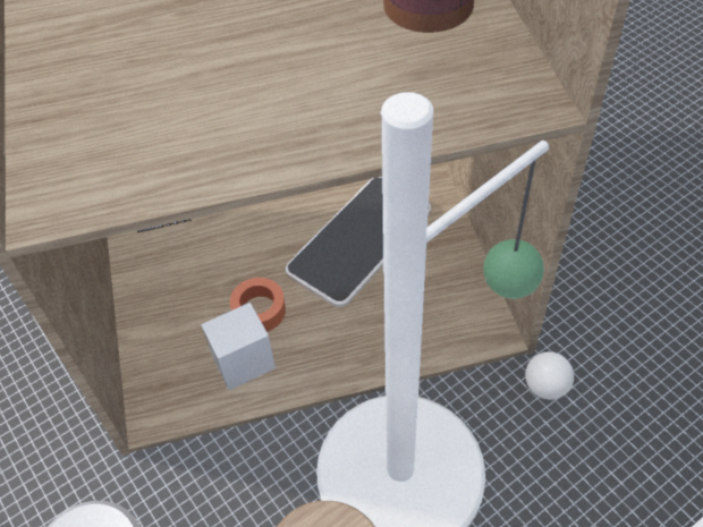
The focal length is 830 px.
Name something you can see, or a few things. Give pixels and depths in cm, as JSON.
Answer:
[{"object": "ball", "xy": [549, 375], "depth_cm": 68.7}, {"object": "block", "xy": [239, 346], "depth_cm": 68.5}]

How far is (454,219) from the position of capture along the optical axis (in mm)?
444

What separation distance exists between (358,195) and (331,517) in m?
0.372

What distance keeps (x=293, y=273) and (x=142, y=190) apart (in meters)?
0.303

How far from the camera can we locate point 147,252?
819 mm

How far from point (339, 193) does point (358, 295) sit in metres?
0.129

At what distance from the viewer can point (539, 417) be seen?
0.706m

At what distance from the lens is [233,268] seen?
2.635 ft

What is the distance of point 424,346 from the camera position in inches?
29.25

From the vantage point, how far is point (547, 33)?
0.540 m

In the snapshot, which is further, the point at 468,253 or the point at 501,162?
the point at 468,253

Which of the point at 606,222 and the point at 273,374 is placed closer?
the point at 273,374

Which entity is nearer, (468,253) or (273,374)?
(273,374)

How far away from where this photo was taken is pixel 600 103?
19.78 inches

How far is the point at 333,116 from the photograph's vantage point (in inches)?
20.76

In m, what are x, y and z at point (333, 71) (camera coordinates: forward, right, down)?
(0.552, -0.012, -0.128)

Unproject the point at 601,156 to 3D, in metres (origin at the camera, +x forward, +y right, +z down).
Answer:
(0.880, 0.265, -0.113)

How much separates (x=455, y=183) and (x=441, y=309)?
0.498 feet
